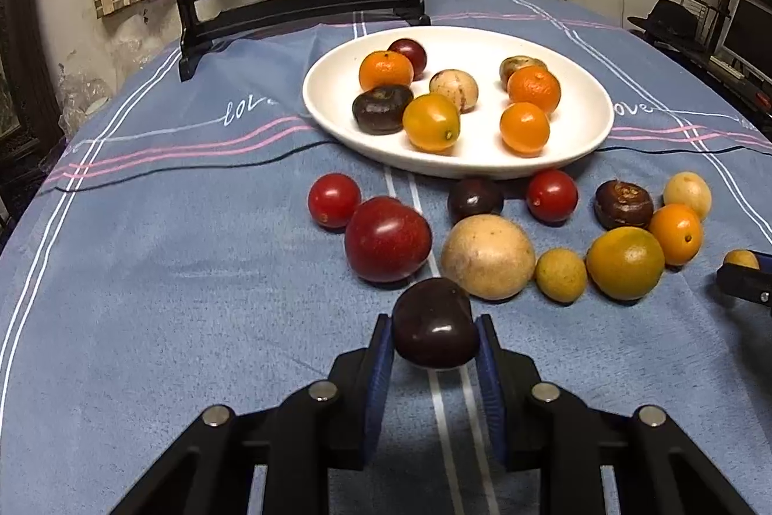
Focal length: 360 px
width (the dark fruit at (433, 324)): 26mm
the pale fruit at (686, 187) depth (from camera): 202mm
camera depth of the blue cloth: 161mm
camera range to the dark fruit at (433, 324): 106mm
